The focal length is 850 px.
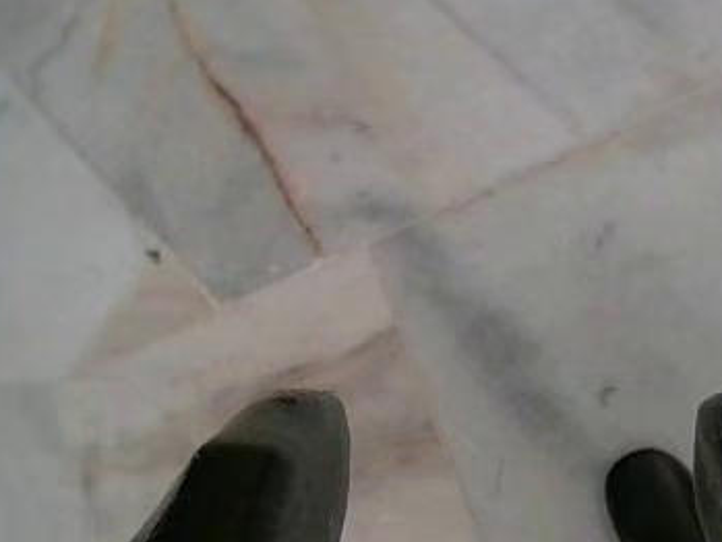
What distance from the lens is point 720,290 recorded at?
62.2 cm

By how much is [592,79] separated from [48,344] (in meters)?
0.563

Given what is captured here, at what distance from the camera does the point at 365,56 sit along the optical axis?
0.753 metres

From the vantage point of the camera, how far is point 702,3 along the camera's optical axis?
26.20 inches

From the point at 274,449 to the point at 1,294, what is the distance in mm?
871

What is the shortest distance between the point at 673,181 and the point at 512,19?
0.195m

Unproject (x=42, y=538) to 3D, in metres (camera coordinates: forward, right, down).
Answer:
(0.815, -0.305, 0.258)

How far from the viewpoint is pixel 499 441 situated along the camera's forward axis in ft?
2.170

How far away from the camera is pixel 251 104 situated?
78.4cm

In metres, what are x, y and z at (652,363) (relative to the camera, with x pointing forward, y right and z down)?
(0.631, 0.228, 0.071)

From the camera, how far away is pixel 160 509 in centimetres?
7.1

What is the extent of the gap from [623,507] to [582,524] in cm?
4.1

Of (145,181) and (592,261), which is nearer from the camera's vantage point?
(592,261)

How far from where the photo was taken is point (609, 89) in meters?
0.677

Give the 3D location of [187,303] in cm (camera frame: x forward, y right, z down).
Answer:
(77.7, -15.6, 3.0)

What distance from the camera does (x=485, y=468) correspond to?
26.08 inches

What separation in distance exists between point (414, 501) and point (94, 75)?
52.0 centimetres

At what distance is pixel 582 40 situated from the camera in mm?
692

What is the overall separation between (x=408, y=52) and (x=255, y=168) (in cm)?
16.9

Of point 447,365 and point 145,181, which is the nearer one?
point 447,365

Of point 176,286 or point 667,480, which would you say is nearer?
point 667,480
